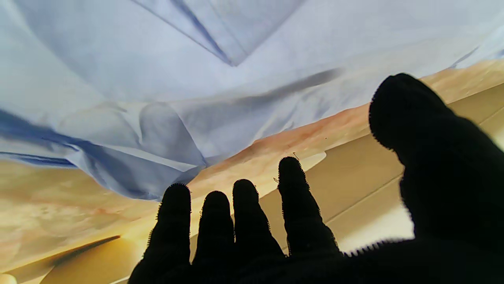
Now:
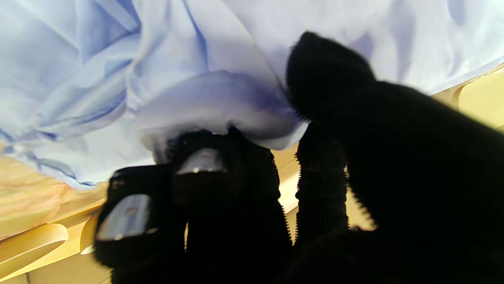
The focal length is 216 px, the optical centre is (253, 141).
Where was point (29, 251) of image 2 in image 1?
out of view
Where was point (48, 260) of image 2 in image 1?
out of view
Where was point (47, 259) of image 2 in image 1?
out of view
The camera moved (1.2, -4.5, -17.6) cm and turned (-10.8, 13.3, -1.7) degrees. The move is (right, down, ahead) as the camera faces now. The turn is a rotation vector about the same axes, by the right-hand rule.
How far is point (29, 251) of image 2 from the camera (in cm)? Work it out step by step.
Match in image 1: out of view, so can't triangulate
Estimated depth: about 32.6 cm
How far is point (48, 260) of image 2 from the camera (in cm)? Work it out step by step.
Match in image 1: out of view, so can't triangulate
Estimated depth: about 33.3 cm
